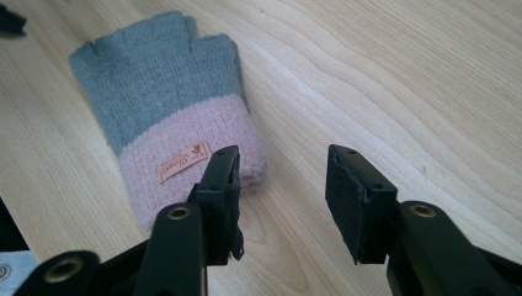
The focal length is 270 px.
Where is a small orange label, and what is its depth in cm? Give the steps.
Position in the image: (196, 153)
Opposite edges: (157, 175), (208, 147)
Size in pixels = sqrt((208 - 157)**2 + (175 - 147)**2) = 58 px
True size ~ 3.1 cm
Distance = focal length * true size / size in pixels = 270 * 3.1 / 58 = 14.4 cm
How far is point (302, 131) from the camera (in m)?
0.182
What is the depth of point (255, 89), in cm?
19.3
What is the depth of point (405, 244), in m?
0.063
